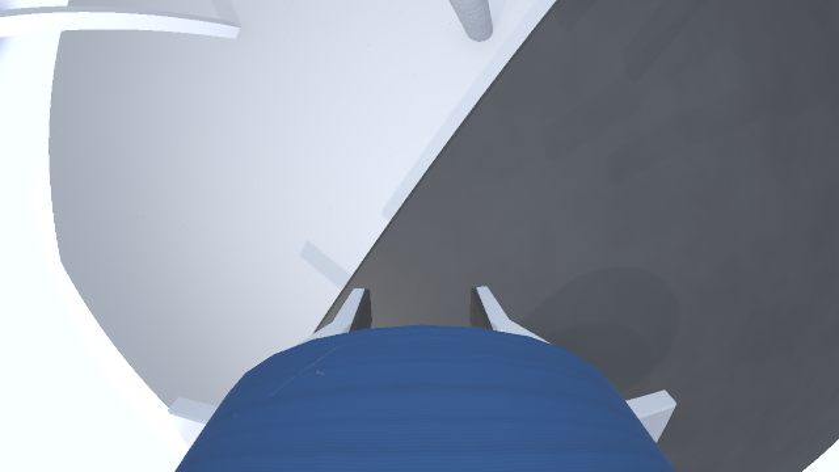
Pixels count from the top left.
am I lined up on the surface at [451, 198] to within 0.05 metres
Yes
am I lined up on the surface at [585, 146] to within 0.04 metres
No
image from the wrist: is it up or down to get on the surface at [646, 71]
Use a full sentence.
In this camera frame, the fingers aim at the surface at [646, 71] once they move up.
